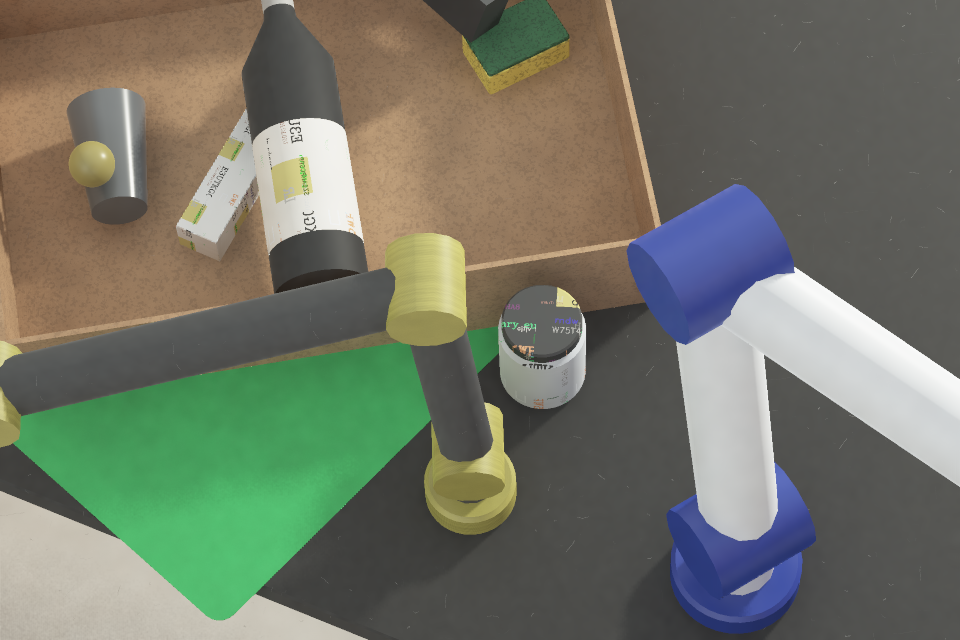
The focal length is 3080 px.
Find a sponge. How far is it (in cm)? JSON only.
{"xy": [518, 45], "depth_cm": 295.2}
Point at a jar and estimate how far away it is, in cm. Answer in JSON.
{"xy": [542, 347], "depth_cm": 273.5}
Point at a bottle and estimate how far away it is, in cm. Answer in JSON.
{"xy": [301, 154], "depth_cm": 281.2}
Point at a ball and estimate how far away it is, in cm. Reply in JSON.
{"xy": [91, 164], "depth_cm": 283.2}
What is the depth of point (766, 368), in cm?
284.1
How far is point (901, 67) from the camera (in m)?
2.982
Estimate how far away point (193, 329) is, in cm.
241.9
